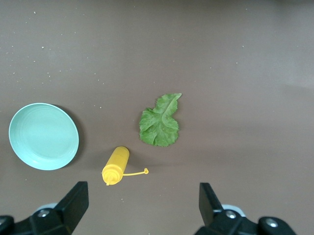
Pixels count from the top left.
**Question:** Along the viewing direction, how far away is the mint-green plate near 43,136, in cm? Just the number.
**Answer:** 55.5

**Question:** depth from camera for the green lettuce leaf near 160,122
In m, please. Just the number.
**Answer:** 0.541

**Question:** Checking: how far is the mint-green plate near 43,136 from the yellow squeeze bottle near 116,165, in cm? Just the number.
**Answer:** 27.8

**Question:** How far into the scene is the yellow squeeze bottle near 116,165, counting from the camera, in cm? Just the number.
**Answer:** 43.4

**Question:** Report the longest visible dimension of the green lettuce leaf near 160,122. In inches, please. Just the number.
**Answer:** 5.6

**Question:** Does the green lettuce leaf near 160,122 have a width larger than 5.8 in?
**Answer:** no

